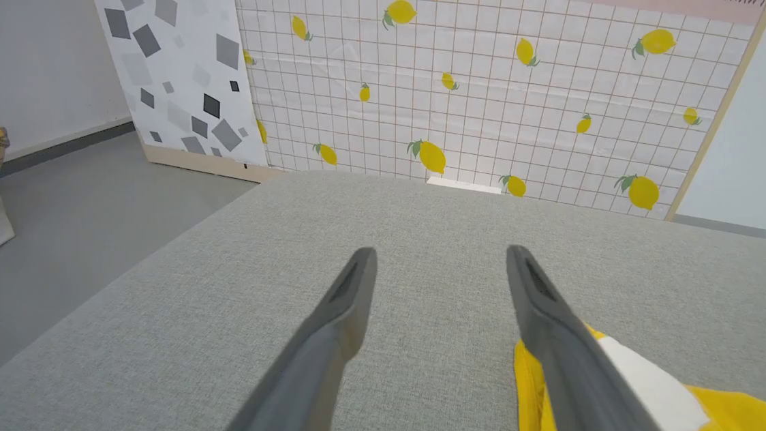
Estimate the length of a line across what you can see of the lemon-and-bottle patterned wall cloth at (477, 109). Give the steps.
Actual size: about 125.3 cm
Opposite edges: (255, 109), (717, 109)
Size in pixels = 717 - 255 = 462 px
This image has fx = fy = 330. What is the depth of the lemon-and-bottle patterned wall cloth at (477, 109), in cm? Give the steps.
Distance from the camera = focal length * actual size / size in pixels = 330 * 125.3 / 462 = 89.5 cm
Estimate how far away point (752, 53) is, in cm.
68.1
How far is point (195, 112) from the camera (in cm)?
106.0
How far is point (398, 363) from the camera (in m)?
0.227
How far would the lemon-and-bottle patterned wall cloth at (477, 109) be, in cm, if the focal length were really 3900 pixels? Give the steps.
Distance from the camera = focal length * actual size / size in pixels = 3900 * 125.3 / 462 = 1057.7 cm
